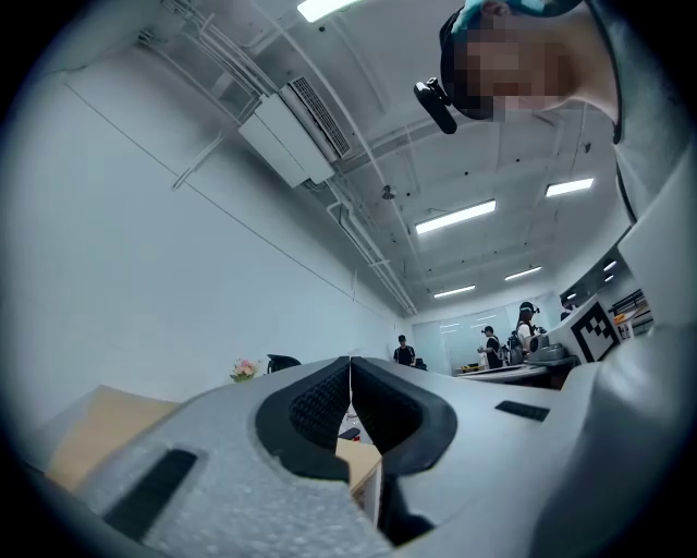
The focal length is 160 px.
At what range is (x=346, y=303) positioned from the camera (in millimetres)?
2518

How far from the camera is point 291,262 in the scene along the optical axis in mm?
1698

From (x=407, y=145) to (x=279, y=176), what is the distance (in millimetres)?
1656

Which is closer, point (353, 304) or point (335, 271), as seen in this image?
point (335, 271)

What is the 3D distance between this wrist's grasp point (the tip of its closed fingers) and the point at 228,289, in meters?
1.290

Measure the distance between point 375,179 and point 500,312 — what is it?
5274mm

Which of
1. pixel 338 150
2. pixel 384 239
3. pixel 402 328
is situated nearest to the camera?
pixel 338 150

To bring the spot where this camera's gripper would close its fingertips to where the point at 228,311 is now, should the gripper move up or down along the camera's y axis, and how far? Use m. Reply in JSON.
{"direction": "down", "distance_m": 0.191}

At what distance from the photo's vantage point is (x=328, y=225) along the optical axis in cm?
262.9

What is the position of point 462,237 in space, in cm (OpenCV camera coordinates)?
(273.3, -96.8, 346.6)

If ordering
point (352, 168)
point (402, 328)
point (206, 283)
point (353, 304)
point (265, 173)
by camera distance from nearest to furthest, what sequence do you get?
point (206, 283) → point (265, 173) → point (352, 168) → point (353, 304) → point (402, 328)

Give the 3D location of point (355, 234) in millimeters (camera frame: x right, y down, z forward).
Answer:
(86, -594, 2266)

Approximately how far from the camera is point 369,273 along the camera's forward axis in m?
3.771

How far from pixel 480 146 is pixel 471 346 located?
5014 mm

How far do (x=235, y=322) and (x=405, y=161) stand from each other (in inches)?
110.83

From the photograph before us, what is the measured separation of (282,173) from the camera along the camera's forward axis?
1516 mm

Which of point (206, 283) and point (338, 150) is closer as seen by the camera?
point (206, 283)

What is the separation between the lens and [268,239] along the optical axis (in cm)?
149.1

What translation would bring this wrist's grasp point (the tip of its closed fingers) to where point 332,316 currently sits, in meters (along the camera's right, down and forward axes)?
(-0.227, 0.467, 1.993)

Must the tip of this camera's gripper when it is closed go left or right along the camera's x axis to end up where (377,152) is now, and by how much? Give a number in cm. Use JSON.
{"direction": "right", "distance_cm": 35.1}

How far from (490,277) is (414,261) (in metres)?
2.862

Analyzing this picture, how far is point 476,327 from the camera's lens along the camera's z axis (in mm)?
4201

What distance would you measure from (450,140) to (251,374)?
3.218 meters

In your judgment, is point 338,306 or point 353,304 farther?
point 353,304

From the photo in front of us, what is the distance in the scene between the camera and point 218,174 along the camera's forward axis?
1.074m

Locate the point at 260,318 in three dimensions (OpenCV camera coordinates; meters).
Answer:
(-0.723, 0.342, 1.223)

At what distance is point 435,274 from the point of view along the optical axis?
4.904 m
